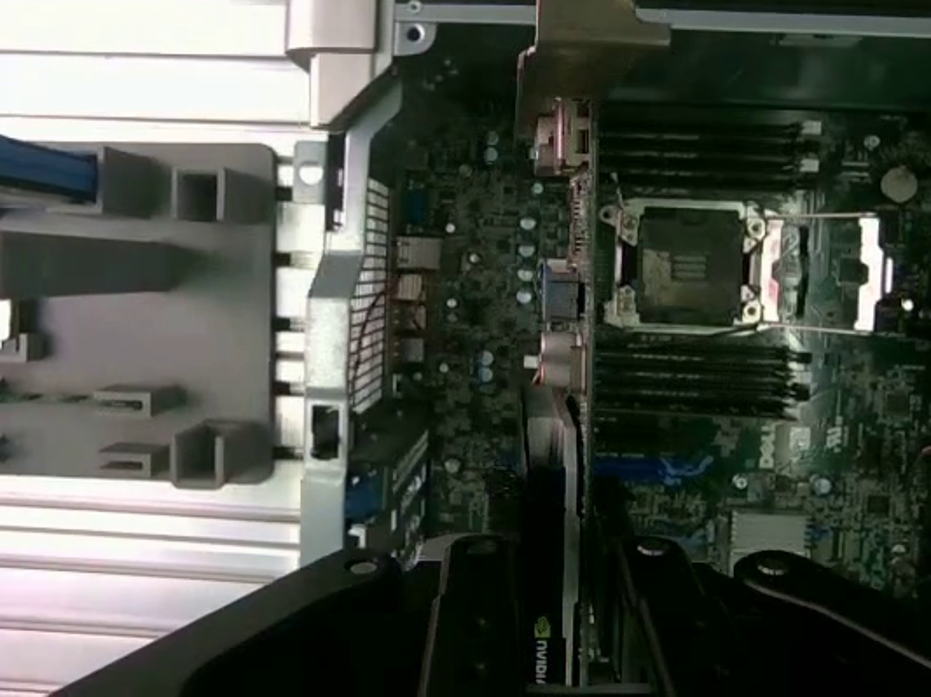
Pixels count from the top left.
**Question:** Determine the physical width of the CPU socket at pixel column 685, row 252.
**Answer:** 80 millimetres

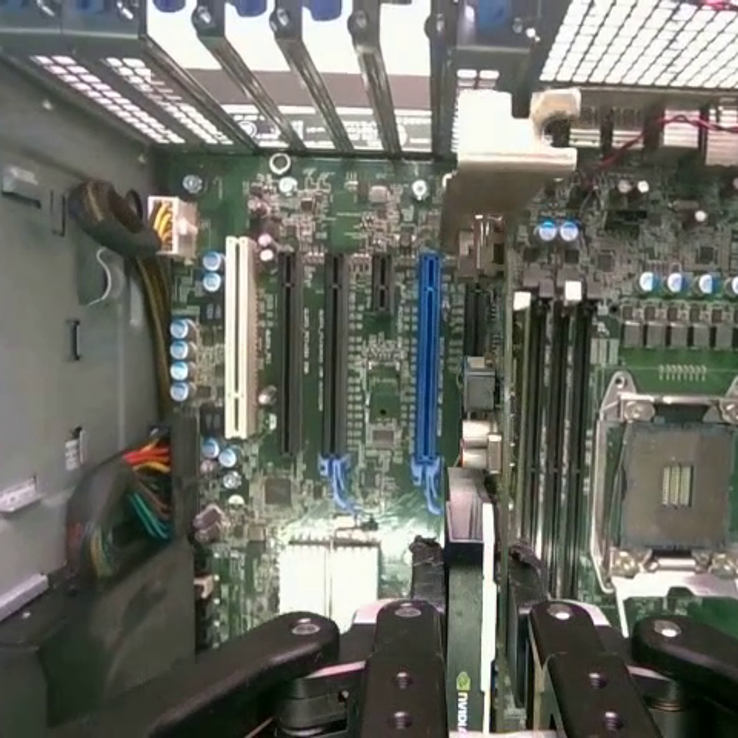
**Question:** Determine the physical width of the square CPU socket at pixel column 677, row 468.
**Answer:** 50 millimetres

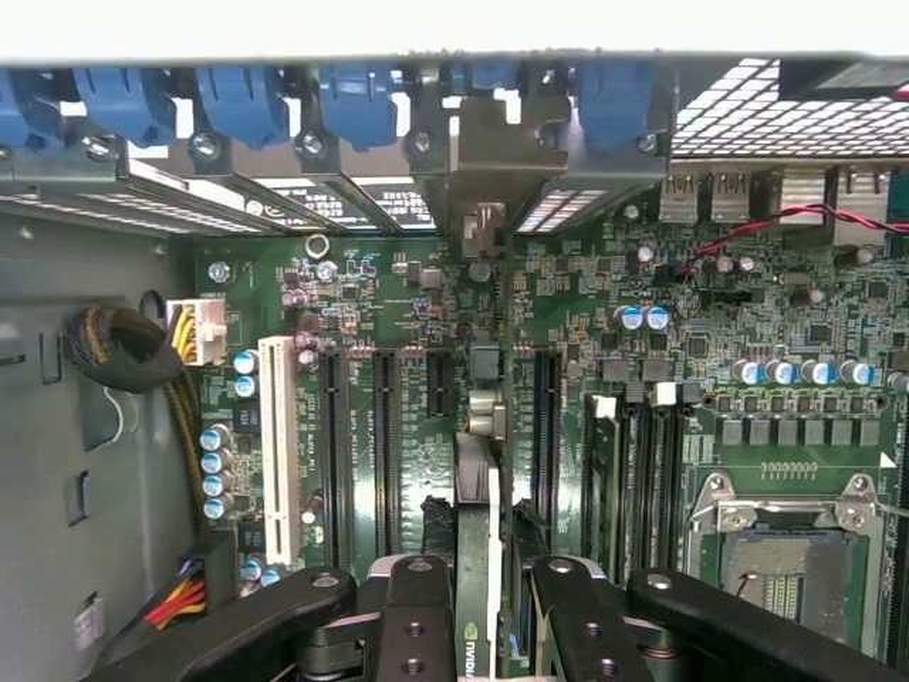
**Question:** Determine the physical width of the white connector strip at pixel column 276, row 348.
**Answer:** 13 millimetres

